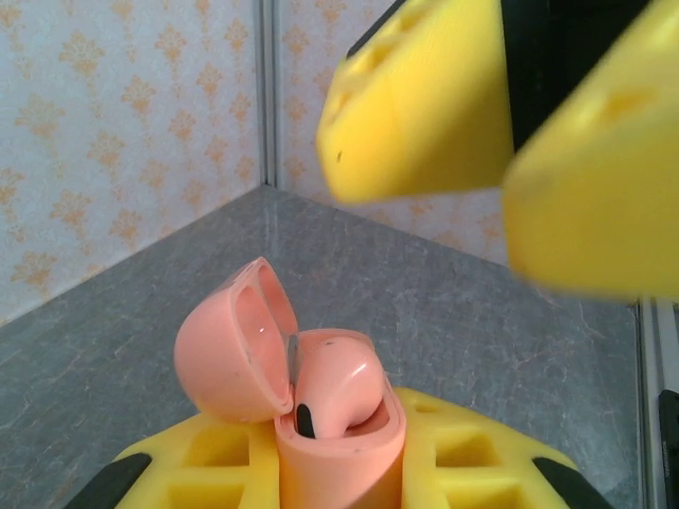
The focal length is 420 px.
The spot at (225, 87) closer than the spot at (389, 343)? Answer yes or no.
Answer: No
The spot at (293, 157) closer than the spot at (208, 102)? Answer yes or no.
Answer: No
The spot at (450, 364) closer than the spot at (259, 18)? Answer yes or no.
Answer: Yes
Estimate how far from the lens the spot at (641, 358) is.
Answer: 0.536m
Can you estimate how far the spot at (208, 102) is from the spot at (450, 364)?
Answer: 0.580m
how far away is the spot at (641, 358) from the spot at (259, 18)
Answer: 0.797m
Please determine how far apart the spot at (293, 157) and the spot at (225, 87) are.
Answer: 0.201m
